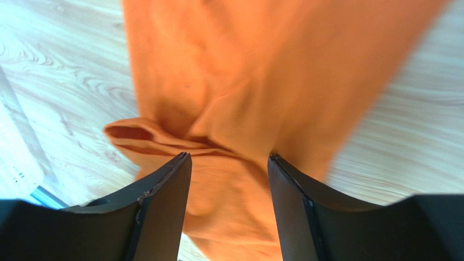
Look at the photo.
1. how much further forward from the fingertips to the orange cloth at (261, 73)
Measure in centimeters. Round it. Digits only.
3
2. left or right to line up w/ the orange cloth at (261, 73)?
right
